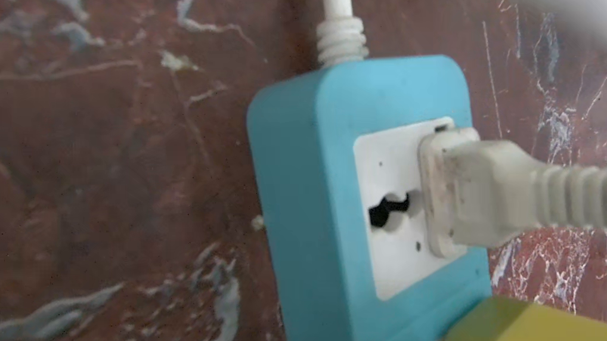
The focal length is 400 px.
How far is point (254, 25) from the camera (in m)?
0.100
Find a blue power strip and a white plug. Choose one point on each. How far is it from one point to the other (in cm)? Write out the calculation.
Blue power strip: pixel (354, 337), depth ≈ 8.3 cm
White plug: pixel (494, 192), depth ≈ 8.6 cm
Gap in the image plane ≈ 4.1 cm
Depth gap = 8.6 - 8.3 = 0.3 cm
Total distance = √(gap in the image plane² + depth gap²) = √(4.1² + 0.3²) = 4.1 cm
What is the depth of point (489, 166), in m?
0.085
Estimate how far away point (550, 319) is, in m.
0.092
